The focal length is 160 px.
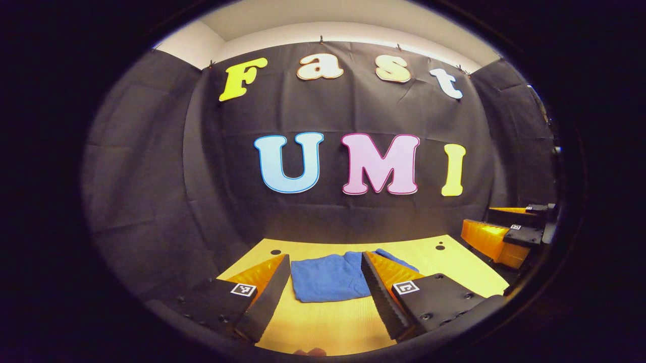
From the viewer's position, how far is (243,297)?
53mm

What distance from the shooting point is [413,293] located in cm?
5.2

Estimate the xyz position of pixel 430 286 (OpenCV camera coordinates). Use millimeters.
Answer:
(55, 59, 53)

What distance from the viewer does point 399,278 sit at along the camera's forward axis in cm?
7.5

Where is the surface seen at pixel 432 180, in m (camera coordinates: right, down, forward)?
(0.335, -0.021, 0.409)

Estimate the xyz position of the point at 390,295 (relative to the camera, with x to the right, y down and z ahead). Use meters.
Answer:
(0.035, 0.063, 0.059)

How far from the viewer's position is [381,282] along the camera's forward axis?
7.5 centimetres

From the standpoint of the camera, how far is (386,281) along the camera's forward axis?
0.245 feet

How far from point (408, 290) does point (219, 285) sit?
0.099m

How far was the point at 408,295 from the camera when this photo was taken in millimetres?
51

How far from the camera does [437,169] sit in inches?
15.80

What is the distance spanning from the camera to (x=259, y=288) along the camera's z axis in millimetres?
69

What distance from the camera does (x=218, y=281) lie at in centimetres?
6.2
